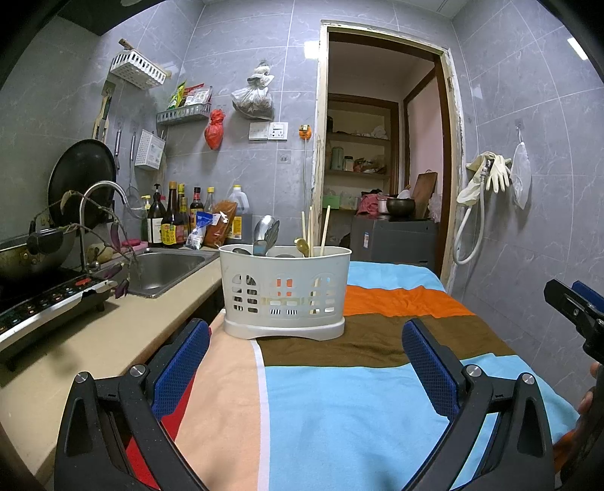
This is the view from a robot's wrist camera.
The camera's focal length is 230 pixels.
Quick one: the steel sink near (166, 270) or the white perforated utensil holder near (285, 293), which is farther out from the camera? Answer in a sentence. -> As for the white perforated utensil holder near (285, 293) and the steel sink near (166, 270), the farther away is the steel sink.
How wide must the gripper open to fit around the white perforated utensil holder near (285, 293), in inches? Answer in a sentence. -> The width across the white perforated utensil holder near (285, 293) works out to 6.9 in.
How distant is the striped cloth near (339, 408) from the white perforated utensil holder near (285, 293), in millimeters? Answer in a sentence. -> Going straight from the white perforated utensil holder near (285, 293) to the striped cloth near (339, 408) covers 164 mm.
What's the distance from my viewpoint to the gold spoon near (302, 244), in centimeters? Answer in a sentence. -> The distance between the lens and the gold spoon near (302, 244) is 35.1 cm.
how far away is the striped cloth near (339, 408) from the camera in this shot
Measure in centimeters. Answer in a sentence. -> The camera sees the striped cloth near (339, 408) at a depth of 18.9 cm.
